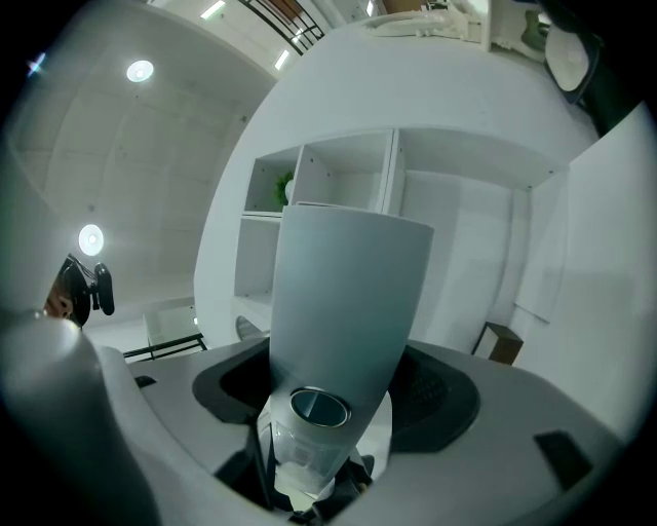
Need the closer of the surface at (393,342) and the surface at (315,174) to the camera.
the surface at (393,342)

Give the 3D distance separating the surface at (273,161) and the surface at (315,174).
approximately 24.2 cm

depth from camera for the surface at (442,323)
approximately 45.3 cm

